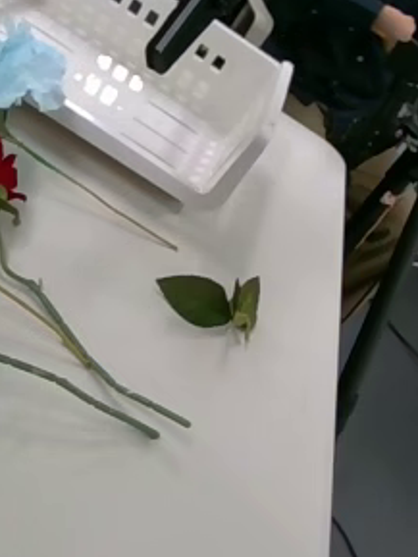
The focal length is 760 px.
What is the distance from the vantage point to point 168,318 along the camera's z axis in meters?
0.66

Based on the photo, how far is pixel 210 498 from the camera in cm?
54.8

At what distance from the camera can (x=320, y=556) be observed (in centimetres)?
56.5

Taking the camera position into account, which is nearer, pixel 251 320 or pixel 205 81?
pixel 251 320

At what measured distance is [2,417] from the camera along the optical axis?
0.50m

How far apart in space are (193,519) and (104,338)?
6.24 inches

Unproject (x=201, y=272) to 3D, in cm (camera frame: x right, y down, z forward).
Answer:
(-0.7, -0.6, 73.6)

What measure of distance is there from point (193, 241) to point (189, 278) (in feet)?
0.23

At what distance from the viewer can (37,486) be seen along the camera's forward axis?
479mm

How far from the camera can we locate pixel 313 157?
1.09m

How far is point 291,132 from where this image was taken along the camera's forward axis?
111.9cm

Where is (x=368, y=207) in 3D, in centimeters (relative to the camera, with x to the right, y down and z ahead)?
(28.5, -12.8, 134.6)

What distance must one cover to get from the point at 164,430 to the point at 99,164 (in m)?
0.32

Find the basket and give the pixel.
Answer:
(145, 85)

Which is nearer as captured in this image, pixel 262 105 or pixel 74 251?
pixel 74 251

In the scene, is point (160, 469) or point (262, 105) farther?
point (262, 105)

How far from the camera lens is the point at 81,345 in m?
0.58
